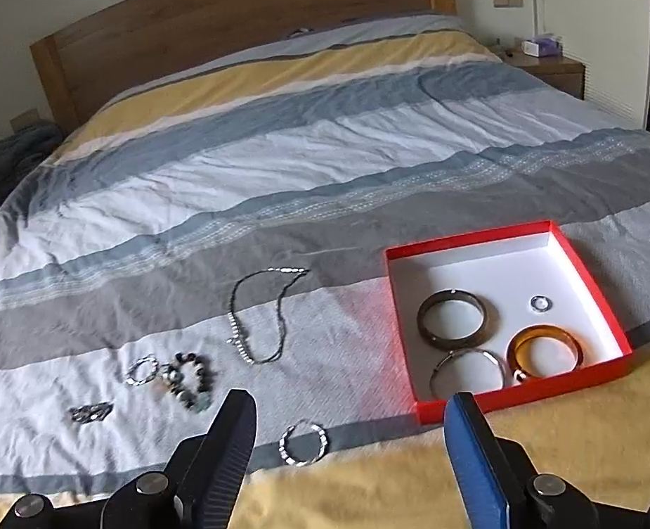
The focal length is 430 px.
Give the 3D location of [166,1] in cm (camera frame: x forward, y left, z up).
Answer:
(146.1, 66.0, 108.5)

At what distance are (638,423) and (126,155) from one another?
1.27m

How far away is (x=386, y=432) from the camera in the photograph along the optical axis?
344mm

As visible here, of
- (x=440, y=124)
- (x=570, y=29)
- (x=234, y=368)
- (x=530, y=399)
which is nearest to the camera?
(x=530, y=399)

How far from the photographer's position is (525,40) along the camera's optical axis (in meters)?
1.78

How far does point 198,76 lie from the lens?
1369 mm

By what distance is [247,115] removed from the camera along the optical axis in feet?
3.71

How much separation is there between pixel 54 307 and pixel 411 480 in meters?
0.59

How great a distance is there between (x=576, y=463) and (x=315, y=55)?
4.698 feet

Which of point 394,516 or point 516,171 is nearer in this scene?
point 394,516

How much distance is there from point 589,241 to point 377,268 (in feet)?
0.90

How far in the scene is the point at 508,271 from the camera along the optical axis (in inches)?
18.15

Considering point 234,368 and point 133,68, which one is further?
point 133,68

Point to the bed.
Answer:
(341, 513)

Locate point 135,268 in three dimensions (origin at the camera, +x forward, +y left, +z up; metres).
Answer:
(0.629, 0.293, -0.003)

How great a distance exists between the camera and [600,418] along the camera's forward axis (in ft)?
0.99

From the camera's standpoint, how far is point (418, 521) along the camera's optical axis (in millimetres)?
271

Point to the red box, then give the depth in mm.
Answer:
[516,401], 330 mm

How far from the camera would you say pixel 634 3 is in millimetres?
1108
